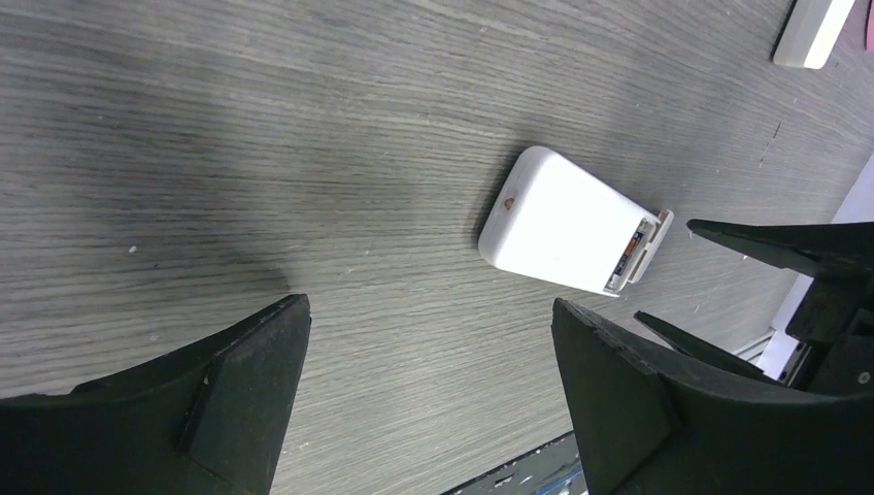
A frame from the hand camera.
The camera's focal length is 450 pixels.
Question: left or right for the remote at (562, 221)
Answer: Right

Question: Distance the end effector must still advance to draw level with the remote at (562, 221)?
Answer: Roughly 5.5 centimetres

